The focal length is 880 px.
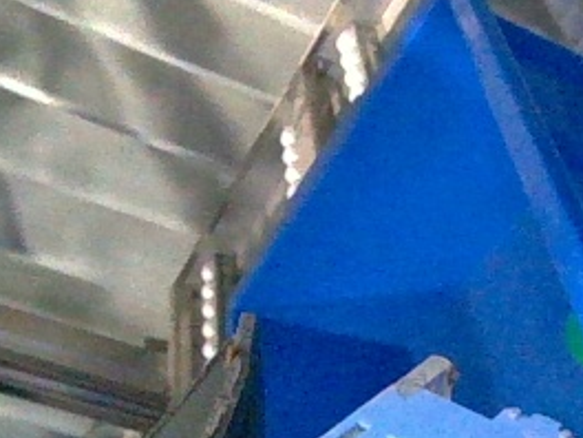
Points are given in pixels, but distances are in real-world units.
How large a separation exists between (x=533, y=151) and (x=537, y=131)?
16mm

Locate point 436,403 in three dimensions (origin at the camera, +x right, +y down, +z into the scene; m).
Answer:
(0.015, 0.019, 0.089)

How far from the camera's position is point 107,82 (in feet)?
3.952

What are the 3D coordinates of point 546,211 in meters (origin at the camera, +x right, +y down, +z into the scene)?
(0.112, -0.003, 0.379)

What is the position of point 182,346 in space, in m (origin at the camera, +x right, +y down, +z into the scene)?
(-0.153, 0.178, 1.277)

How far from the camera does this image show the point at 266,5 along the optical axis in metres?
1.130

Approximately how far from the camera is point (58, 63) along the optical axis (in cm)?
118.5

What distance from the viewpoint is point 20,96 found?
3.996 ft

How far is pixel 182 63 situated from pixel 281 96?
140 mm

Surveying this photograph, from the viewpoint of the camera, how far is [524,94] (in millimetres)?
433

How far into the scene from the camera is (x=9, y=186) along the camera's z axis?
131.6 cm

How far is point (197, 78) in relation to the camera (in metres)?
1.197

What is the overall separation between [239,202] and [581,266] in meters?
0.955

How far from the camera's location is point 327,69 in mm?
1127

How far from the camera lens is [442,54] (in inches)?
22.08
